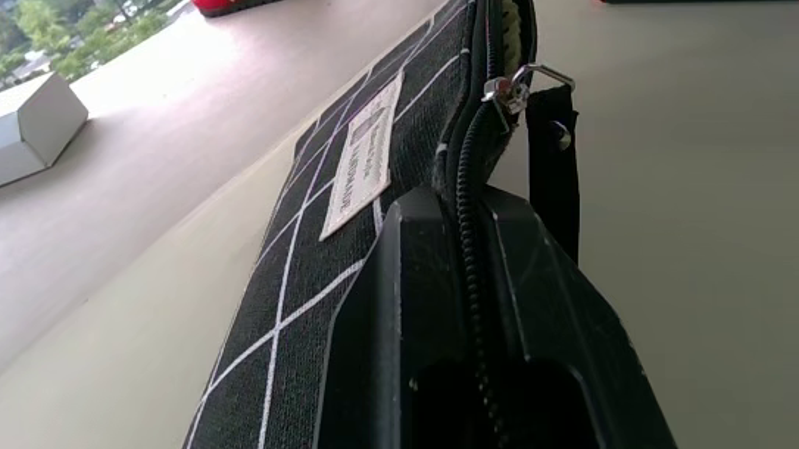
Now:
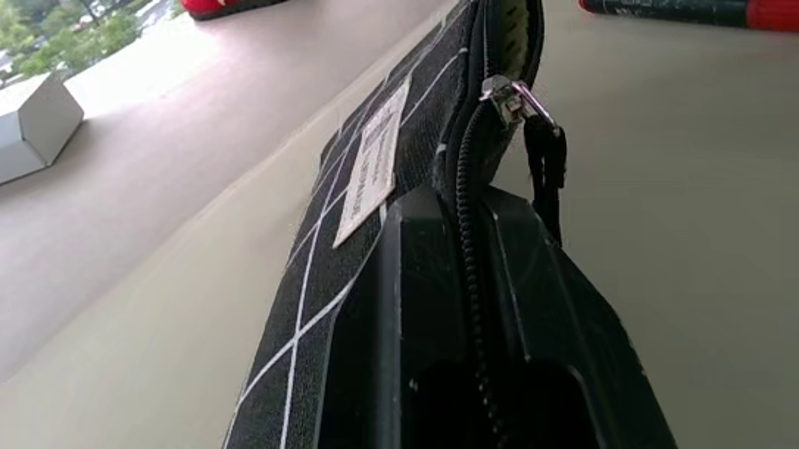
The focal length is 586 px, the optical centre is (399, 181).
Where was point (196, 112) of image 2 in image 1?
[195, 112]
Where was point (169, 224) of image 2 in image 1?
[154, 229]
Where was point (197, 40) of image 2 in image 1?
[205, 37]
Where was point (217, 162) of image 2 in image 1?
[208, 164]
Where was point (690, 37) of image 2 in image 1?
[710, 26]
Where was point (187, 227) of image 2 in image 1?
[170, 233]
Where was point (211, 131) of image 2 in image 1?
[207, 132]
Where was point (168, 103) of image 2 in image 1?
[170, 103]
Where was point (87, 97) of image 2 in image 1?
[92, 98]
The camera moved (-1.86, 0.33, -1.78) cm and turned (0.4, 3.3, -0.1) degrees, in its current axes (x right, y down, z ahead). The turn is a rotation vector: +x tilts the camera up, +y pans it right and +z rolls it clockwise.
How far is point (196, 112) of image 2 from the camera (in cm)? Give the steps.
In image 1: (195, 112)
Lens distortion: small
Corrected for the turn = (195, 112) rotated by (-0.4, -3.3, 0.1) degrees = (157, 114)
Parallax in x = 157 - 196 = -39 px
Pixels from centre = 157 - 399 = -242 px
Depth = (focal length * move right - pixels from centre * move ahead) / parallax = (586 * (-1.86) - (-242) * (-1.78)) / (-39) = (-1089.96 - 430.76) / (-39) = -1520.72 / (-39) = 39.0 cm
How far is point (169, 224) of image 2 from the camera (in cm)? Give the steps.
In image 1: (154, 229)
Lens distortion: small
Corrected for the turn = (154, 229) rotated by (-0.4, -3.3, 0.1) degrees = (113, 234)
Parallax in x = 113 - 169 = -56 px
Pixels from centre = 113 - 399 = -286 px
Depth = (focal length * move right - pixels from centre * move ahead) / parallax = (586 * (-1.86) - (-286) * (-1.78)) / (-56) = (-1089.96 - 509.08) / (-56) = -1599.04 / (-56) = 28.6 cm
